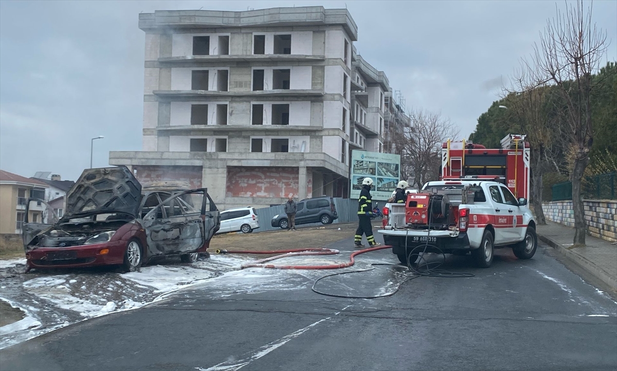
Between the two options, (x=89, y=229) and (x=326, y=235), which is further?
(x=326, y=235)

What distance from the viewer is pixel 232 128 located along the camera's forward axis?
166 feet

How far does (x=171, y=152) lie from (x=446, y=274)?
3683 centimetres

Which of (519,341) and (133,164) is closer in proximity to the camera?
(519,341)

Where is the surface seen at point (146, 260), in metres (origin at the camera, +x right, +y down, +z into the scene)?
(-2.99, 1.37, 10.89)

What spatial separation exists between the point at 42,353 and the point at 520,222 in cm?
1062

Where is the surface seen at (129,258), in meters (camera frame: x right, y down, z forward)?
(-3.13, 1.27, 10.30)

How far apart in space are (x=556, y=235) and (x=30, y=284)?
16.3 metres

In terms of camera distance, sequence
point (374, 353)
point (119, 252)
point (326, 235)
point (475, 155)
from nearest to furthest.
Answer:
point (374, 353), point (119, 252), point (475, 155), point (326, 235)

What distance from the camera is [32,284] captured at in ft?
29.9

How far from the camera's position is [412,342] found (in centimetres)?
618

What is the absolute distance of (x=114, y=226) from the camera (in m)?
10.6

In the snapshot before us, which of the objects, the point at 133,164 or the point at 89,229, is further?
the point at 133,164

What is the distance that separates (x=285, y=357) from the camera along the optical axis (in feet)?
18.4

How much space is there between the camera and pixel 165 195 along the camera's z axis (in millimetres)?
12500

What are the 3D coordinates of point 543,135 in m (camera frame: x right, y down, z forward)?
(9.39, -2.02, 23.64)

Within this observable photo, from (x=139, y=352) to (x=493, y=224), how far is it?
836cm

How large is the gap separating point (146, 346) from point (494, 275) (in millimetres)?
7079

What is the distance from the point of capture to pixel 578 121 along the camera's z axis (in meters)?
15.1

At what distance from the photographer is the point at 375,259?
13406mm

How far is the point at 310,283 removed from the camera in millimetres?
9914

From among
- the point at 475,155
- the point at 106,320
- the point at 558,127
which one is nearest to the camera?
the point at 106,320

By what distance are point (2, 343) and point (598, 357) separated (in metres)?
6.09
